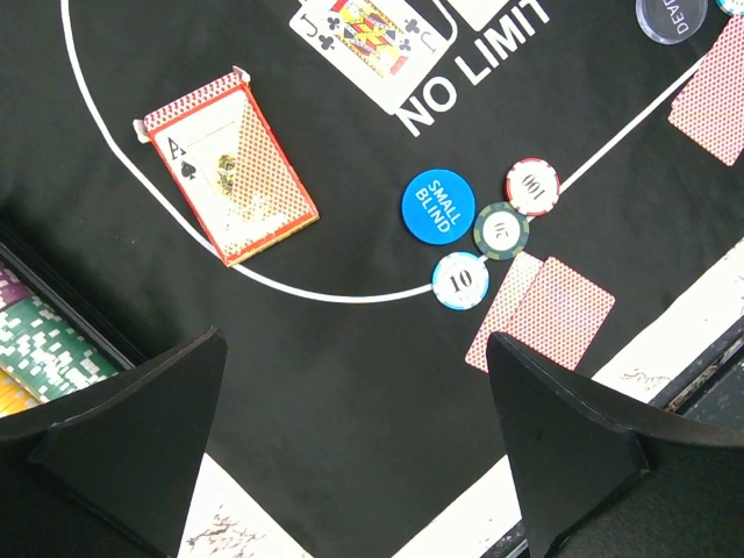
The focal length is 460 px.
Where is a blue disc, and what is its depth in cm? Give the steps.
Position in the image: (437, 204)
Edge pixels: (438, 169), (438, 244)
Size in the image = 244 − 169 = 75 px
Physical size ≈ 5.0 cm
Depth = focal length × physical size ÷ size in the image = 460 × 5.0 ÷ 75 = 30.7 cm
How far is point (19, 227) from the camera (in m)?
0.282
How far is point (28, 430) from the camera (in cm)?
7.0
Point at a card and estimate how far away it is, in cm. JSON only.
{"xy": [380, 43], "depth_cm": 29.7}
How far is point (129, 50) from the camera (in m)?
0.281
